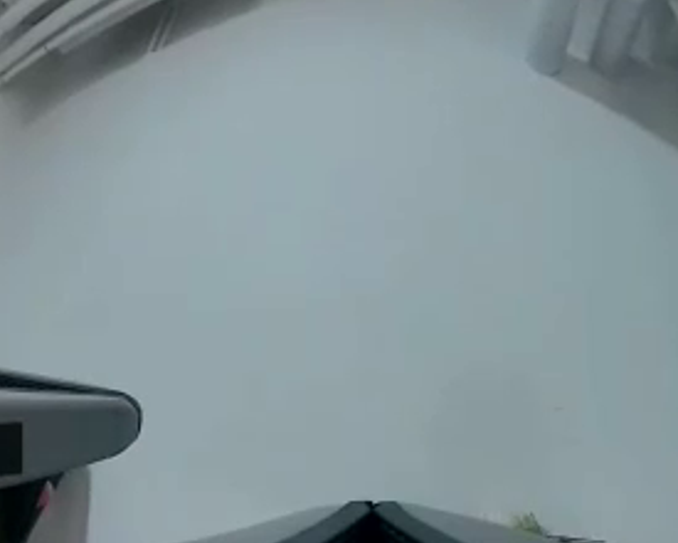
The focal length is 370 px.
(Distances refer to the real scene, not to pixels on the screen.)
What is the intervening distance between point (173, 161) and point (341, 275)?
77.5 centimetres

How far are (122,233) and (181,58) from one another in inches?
31.43

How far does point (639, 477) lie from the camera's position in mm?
585

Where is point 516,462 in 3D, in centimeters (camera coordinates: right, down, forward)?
(38.5, 41.3, 68.7)

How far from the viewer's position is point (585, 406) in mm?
676

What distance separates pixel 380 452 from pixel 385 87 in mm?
1018

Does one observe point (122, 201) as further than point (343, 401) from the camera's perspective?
Yes

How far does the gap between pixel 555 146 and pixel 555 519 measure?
36.21 inches

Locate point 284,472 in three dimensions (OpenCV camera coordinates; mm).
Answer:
(-144, 490, 837)

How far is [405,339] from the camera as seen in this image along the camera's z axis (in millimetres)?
846

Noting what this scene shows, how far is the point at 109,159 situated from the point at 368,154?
3.554ft

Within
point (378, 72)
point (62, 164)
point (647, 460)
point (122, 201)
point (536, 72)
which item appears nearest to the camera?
point (647, 460)

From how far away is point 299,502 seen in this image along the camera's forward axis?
0.804 m

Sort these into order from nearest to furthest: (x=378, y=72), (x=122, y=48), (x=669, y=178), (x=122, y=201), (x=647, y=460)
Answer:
1. (x=647, y=460)
2. (x=669, y=178)
3. (x=378, y=72)
4. (x=122, y=201)
5. (x=122, y=48)

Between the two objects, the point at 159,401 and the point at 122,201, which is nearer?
the point at 159,401

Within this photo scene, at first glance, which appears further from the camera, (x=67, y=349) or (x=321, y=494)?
(x=67, y=349)

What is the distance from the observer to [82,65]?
182.6 cm

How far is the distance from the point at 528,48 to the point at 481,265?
0.683 meters

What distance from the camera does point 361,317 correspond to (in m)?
0.895

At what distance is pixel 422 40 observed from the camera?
1108mm

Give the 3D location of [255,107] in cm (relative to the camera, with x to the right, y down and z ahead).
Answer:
(-28.3, -54.9, 122.2)

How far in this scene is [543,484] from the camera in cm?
65.3

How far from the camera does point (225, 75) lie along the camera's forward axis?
4.367 feet
